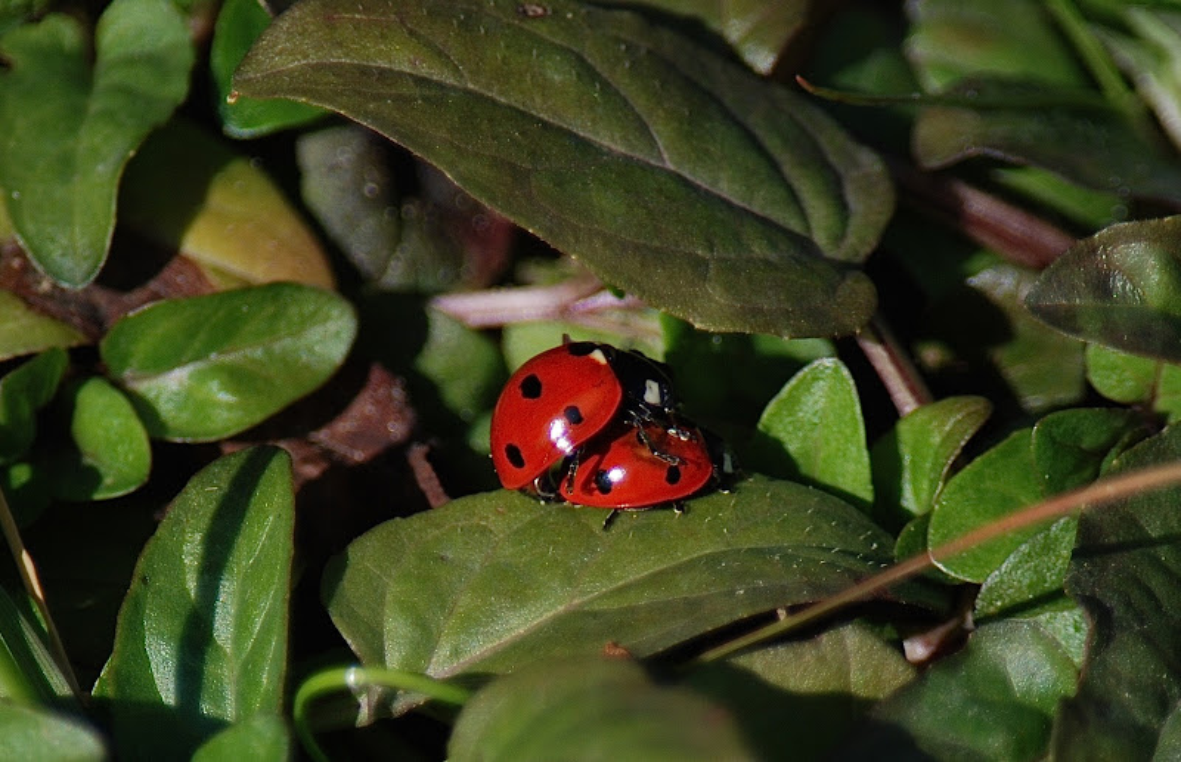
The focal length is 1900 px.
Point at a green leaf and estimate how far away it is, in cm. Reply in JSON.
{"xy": [585, 575], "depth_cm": 7.4}
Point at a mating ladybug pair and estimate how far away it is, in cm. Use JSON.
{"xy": [598, 430], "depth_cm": 8.1}
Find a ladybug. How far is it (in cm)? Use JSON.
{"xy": [572, 405], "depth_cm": 8.0}
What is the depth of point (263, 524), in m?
0.071
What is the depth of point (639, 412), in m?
0.082
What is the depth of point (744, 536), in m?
0.076
